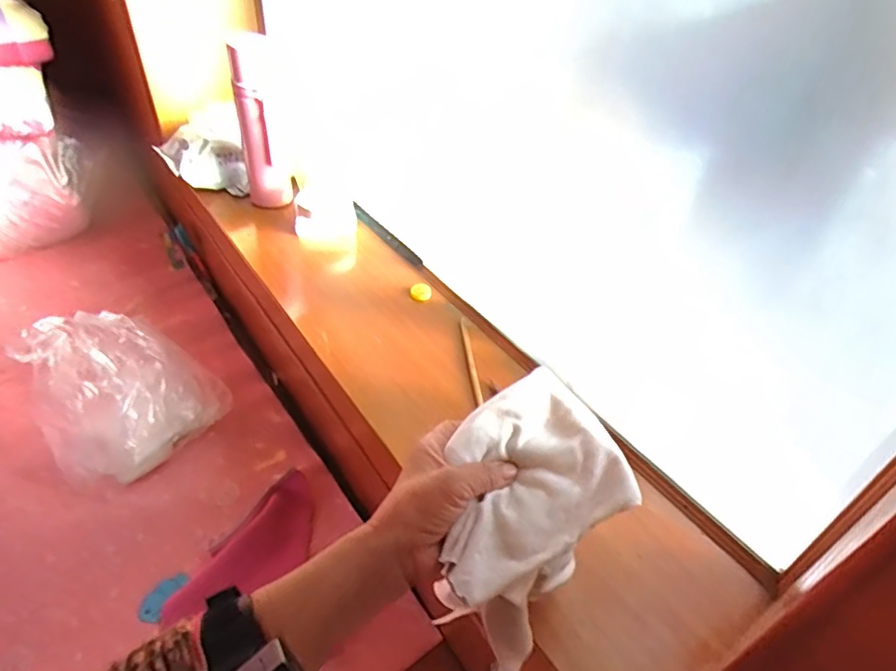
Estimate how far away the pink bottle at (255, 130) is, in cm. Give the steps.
Edge pixels: (248, 32), (275, 209)
Actual span ≈ 27.2 cm
Span in pixels = √((275 - 248)² + (209 - 32)²) = 179 px
Focal length ≈ 550 px
Distance from the camera = focal length × actual span / span in pixels = 550 × 27.2 / 179 = 83.6 cm
